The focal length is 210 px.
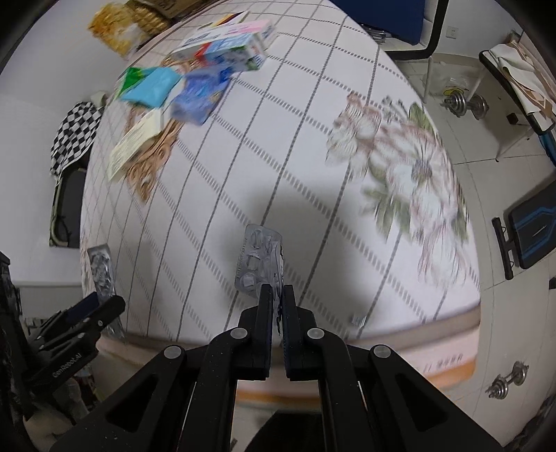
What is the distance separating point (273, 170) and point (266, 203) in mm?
33

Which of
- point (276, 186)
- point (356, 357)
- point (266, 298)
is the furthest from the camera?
point (276, 186)

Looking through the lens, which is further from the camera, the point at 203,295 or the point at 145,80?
the point at 145,80

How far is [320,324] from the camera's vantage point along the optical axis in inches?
6.65

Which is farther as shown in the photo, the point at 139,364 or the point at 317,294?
the point at 139,364

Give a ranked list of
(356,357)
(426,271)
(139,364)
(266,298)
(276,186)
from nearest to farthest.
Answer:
(356,357) → (266,298) → (426,271) → (276,186) → (139,364)

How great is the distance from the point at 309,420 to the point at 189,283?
198mm

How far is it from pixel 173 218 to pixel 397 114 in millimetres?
271

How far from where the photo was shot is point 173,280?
0.231m

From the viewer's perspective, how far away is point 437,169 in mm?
143

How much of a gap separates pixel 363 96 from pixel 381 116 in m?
0.031

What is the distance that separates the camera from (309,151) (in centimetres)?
18.7

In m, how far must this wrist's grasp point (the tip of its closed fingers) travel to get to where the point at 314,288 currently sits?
0.055

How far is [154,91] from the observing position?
0.268 m

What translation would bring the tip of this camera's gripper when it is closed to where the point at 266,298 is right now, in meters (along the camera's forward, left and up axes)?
(-0.025, 0.006, 0.006)

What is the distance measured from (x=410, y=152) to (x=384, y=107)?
0.055m

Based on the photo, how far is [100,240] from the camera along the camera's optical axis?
0.319 m

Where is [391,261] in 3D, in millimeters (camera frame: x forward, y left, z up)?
(154, -92, -20)

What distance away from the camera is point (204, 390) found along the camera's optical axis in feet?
0.153

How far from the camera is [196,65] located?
0.273 m

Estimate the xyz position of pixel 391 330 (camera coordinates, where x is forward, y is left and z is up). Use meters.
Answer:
(0.147, -0.094, -0.077)

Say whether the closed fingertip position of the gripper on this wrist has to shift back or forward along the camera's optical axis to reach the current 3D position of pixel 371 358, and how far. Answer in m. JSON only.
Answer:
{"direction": "back", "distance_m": 0.068}

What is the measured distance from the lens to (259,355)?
2.73 inches

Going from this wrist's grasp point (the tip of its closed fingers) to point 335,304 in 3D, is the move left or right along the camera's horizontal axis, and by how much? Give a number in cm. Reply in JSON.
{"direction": "right", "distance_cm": 4.8}

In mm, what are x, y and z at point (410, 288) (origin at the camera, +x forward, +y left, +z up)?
(145, -108, -42)

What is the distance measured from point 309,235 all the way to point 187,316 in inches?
6.43
